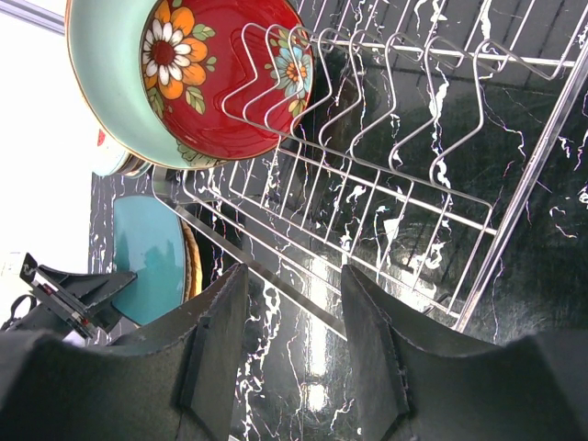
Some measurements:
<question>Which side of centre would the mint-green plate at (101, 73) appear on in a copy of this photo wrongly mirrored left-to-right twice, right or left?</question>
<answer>left</answer>
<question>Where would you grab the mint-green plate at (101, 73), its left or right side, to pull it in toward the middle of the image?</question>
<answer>right</answer>
